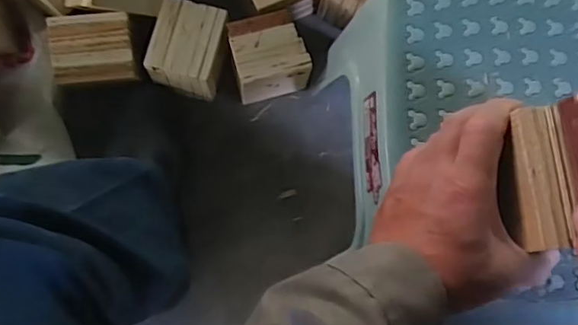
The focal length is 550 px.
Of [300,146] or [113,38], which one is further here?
[300,146]

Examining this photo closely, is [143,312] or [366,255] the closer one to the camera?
[366,255]

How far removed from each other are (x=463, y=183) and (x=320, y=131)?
0.41m

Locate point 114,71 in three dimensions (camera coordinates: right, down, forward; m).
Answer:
(-0.217, -0.113, 0.681)

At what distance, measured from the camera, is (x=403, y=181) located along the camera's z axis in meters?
0.40

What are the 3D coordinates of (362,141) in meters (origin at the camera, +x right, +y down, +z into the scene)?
(0.067, -0.019, 0.495)

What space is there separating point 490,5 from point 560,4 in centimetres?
6.1

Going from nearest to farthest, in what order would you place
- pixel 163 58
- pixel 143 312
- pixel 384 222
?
pixel 384 222 → pixel 143 312 → pixel 163 58

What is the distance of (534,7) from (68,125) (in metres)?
0.55

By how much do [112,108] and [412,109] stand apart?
0.43m

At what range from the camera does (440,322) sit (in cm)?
34.3

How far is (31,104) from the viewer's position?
719 mm

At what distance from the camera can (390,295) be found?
0.32 meters

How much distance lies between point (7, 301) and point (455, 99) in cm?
34.8

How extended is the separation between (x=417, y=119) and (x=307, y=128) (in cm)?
32.4

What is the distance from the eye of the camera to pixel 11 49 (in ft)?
2.40

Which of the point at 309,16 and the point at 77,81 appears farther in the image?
the point at 309,16

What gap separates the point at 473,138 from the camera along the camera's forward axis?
0.36 meters

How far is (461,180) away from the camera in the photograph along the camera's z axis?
35.4cm

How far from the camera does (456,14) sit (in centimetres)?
46.0

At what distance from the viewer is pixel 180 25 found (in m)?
0.67

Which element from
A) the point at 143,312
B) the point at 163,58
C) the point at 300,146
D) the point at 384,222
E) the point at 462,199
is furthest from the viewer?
the point at 300,146

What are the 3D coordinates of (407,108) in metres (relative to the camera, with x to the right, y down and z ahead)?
(0.096, -0.044, 0.443)
